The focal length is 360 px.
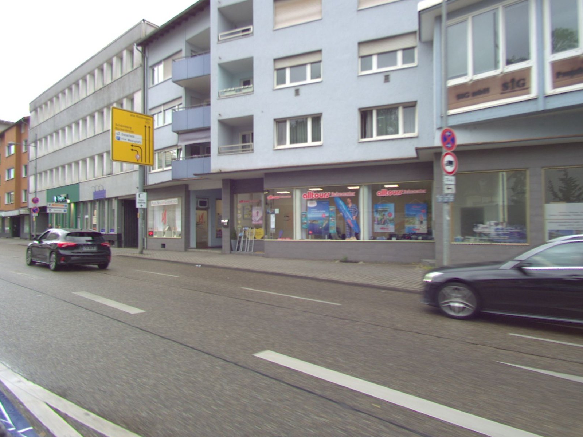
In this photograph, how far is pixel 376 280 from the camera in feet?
34.4

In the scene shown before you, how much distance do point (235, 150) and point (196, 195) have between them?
5.48 m

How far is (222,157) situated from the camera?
17.8 meters

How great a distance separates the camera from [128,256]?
1229 centimetres

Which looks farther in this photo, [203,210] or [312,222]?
[203,210]

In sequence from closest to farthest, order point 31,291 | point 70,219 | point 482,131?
point 31,291 < point 482,131 < point 70,219

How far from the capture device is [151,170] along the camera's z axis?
23.7m

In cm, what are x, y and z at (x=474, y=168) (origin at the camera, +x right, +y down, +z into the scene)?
(606, -163, 1219)

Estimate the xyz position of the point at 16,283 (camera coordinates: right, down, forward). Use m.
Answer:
(-7.08, 1.63, 9.23)

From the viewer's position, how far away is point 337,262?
1498 cm

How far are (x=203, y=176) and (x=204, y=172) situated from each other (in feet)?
5.01

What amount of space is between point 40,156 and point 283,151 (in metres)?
32.9

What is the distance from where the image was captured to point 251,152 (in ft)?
56.4

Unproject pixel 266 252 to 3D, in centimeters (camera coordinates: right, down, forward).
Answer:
(-116, 151, 1681)

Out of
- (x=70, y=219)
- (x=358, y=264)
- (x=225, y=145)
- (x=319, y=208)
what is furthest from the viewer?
(x=70, y=219)

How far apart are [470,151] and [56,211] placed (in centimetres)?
3101

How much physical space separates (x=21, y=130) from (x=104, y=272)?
39.9m

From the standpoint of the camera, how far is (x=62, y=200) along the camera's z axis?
32.0 m

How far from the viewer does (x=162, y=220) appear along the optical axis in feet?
74.1

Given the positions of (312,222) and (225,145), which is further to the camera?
(225,145)

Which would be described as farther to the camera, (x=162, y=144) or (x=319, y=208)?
(x=162, y=144)

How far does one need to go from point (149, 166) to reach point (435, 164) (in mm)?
17864

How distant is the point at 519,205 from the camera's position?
1441 centimetres
